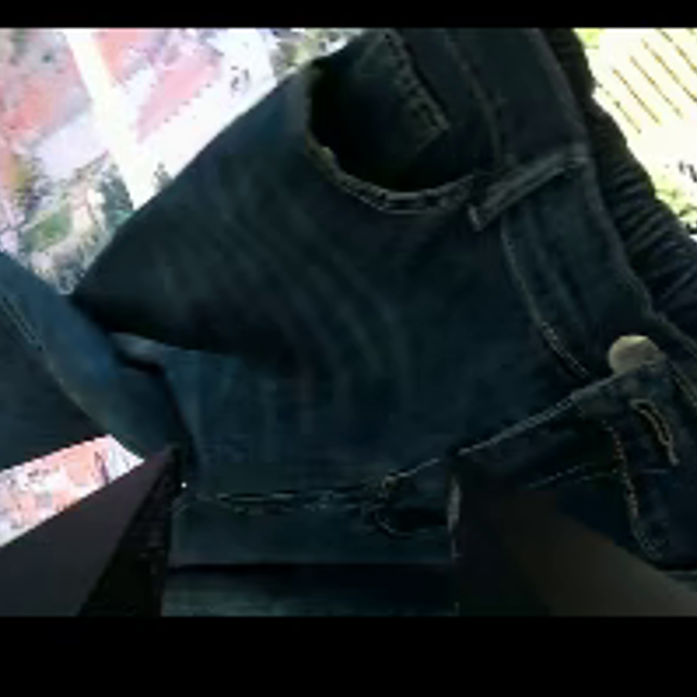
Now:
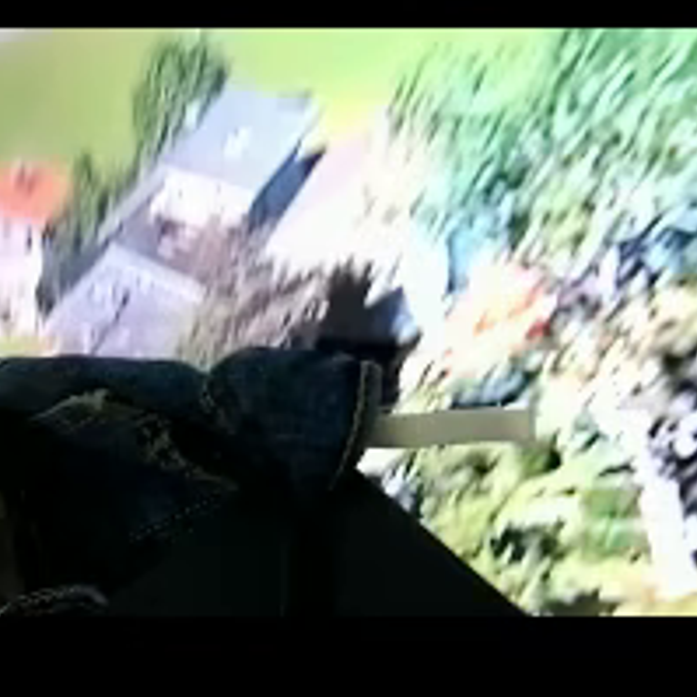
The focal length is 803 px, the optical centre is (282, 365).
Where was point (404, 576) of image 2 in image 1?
on the gripper
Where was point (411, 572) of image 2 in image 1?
on the gripper
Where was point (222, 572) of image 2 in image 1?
on the gripper
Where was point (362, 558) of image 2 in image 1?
on the gripper
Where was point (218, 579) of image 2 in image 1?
on the gripper
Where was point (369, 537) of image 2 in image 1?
on the gripper
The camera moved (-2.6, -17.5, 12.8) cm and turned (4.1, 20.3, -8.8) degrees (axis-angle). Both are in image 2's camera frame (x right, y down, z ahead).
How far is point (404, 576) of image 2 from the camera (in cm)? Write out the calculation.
In image 1: it moves with the camera, so can't triangulate
Depth by eye ≈ 11.0 cm
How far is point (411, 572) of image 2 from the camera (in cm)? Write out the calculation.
In image 1: it moves with the camera, so can't triangulate
Depth by eye ≈ 11.1 cm
